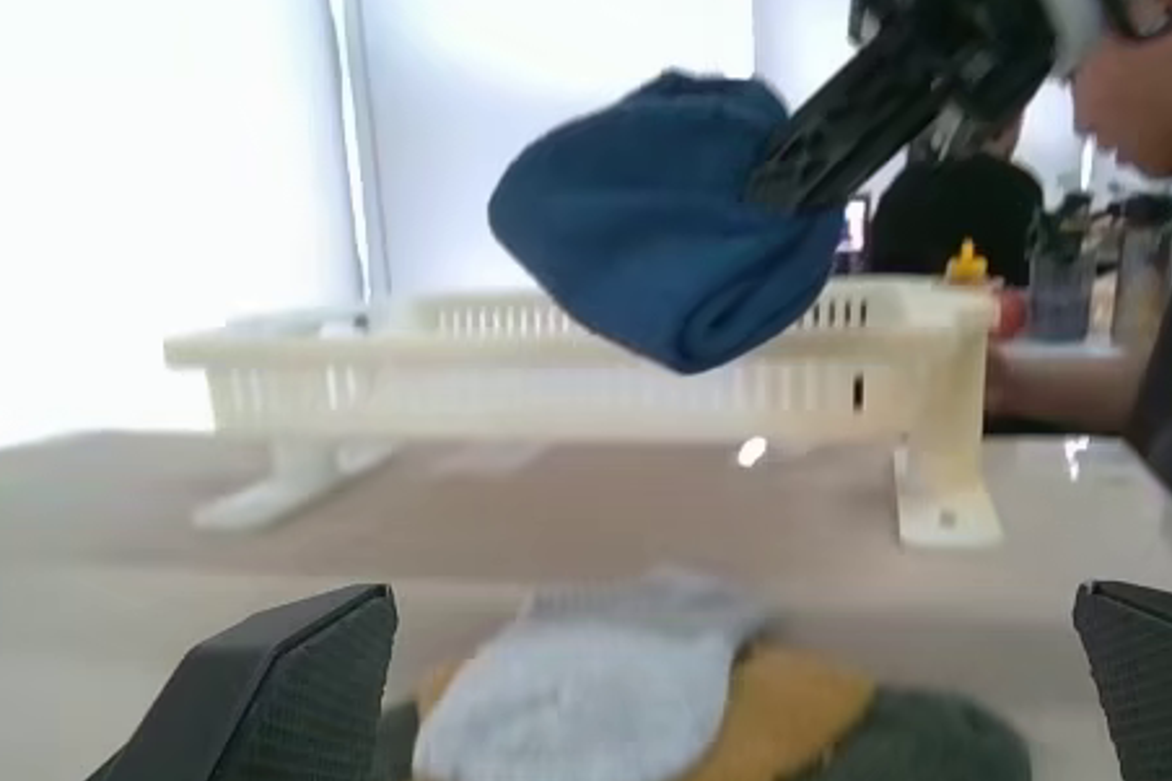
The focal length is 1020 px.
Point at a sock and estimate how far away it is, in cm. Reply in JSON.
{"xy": [584, 709], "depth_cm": 27.8}
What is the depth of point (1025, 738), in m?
0.29
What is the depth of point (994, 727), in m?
0.28
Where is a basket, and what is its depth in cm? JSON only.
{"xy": [880, 364], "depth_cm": 39.3}
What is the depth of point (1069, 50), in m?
0.28
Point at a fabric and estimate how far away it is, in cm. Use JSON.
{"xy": [626, 216], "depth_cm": 28.8}
